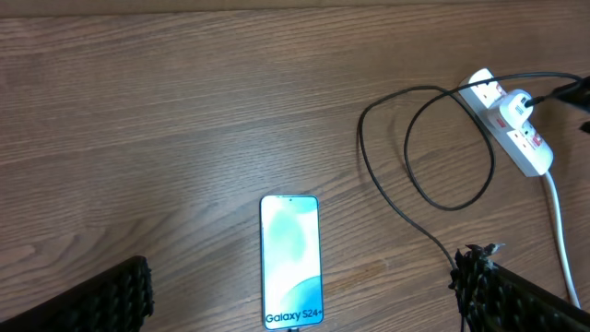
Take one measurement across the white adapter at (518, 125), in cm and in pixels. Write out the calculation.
Real span ~ 18.0 cm
Endpoints: (483, 84), (550, 162)
Apparent span = sqrt((550 - 483)**2 + (162 - 84)**2) = 103 px
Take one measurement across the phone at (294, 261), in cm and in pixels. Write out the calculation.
Real span ~ 7.4 cm
Endpoints: (262, 263), (320, 261)
Apparent span = sqrt((320 - 262)**2 + (263 - 261)**2) = 58 px
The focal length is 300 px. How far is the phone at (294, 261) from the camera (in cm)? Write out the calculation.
Depth = focal length * real span / apparent span = 300 * 7.4 / 58 = 38.3 cm
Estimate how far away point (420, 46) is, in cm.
50.4
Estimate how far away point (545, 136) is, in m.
0.553
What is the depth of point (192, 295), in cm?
33.9
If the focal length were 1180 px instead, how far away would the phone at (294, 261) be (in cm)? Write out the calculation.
Depth = focal length * real span / apparent span = 1180 * 7.4 / 58 = 150.6 cm
